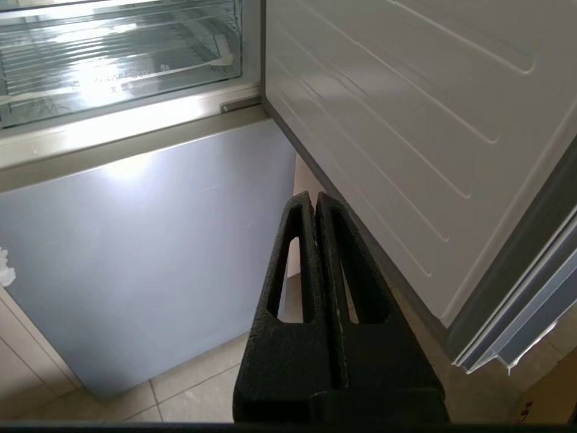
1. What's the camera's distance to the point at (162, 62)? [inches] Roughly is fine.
26
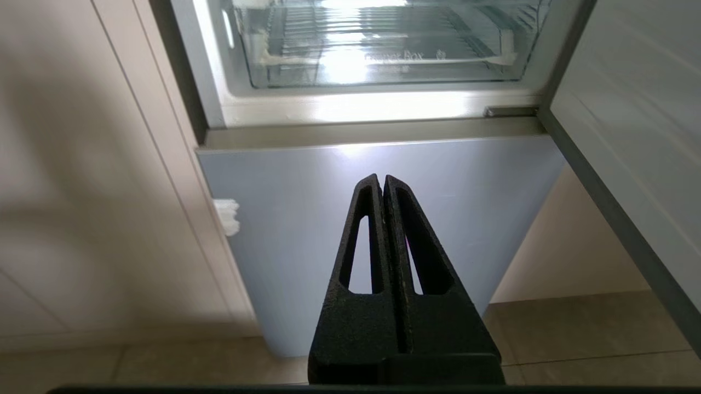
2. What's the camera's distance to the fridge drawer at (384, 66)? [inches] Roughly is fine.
22
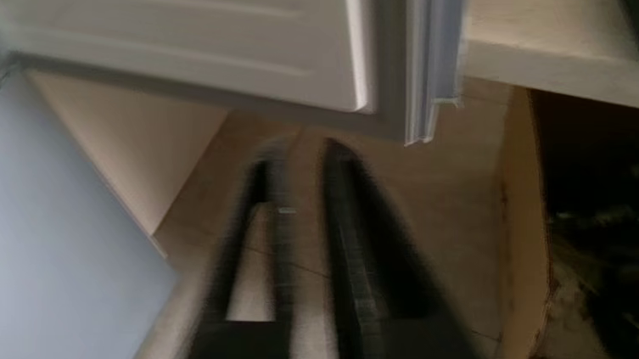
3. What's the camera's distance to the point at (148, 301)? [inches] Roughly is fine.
44
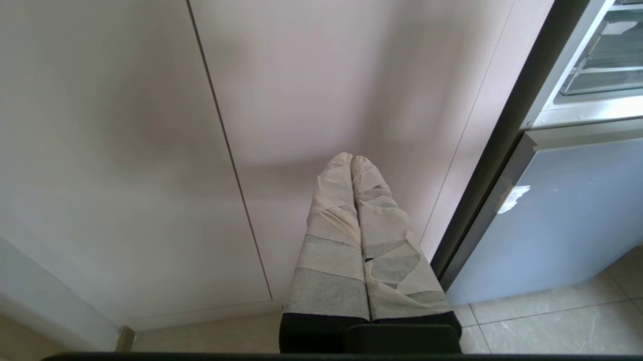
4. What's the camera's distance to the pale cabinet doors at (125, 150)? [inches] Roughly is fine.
22
